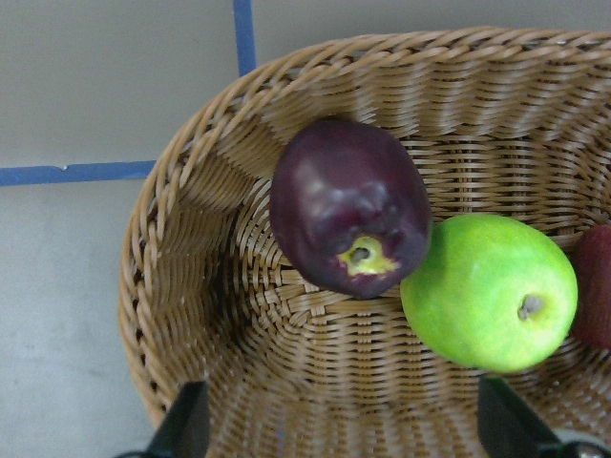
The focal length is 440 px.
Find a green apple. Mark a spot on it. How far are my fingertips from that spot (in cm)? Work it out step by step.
Where the fingertips would meet: at (340, 388), depth ≈ 16.0 cm
Green apple: at (489, 301), depth ≈ 20.0 cm
Ahead = object depth - fingertip depth = 20.0 - 16.0 = 4.0 cm
Right of the fingertips ≈ 7.0 cm
Down from the fingertips ≈ -2.5 cm
Straight-line distance = √(ahead² + right² + down²) = √(4.0² + 7.0² + (-2.5)²) = 8.4 cm
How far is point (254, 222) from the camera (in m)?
0.256
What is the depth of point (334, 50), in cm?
19.3
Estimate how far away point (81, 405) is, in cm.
27.4
